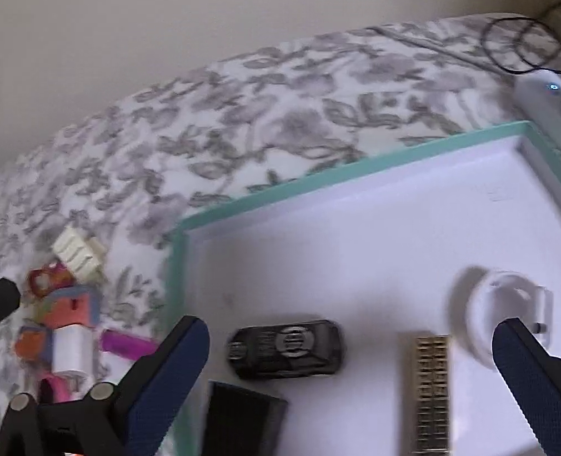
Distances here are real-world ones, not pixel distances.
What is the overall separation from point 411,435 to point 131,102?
1.946ft

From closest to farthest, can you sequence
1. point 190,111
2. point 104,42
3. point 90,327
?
point 90,327 → point 190,111 → point 104,42

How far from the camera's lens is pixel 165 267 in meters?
0.288

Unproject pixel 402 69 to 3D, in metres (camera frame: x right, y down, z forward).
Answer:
(0.129, -0.177, 0.332)

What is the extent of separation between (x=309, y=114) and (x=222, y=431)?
0.289 meters

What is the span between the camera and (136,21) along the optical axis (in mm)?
453

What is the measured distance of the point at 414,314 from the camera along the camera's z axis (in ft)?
0.632

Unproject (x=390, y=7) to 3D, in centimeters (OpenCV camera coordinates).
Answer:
(14.8, -33.0, 41.3)

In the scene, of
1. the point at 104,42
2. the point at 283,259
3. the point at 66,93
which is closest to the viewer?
the point at 283,259

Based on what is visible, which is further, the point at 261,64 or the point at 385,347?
the point at 261,64

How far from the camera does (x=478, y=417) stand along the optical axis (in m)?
0.145

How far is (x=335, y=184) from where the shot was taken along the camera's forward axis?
0.818 ft

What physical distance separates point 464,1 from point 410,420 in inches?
21.56

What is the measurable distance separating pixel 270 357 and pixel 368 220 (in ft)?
0.395

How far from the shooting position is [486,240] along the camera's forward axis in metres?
0.199

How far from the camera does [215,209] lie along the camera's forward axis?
0.260m

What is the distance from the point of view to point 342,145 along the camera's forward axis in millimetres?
291

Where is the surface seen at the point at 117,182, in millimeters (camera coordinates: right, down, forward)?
(-204, -53, 386)

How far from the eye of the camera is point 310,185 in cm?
24.9

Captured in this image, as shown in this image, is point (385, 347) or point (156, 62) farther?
point (156, 62)

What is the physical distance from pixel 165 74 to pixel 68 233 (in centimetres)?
34.7

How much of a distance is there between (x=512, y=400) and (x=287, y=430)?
5.26 inches

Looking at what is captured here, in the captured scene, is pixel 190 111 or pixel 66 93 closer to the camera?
pixel 190 111
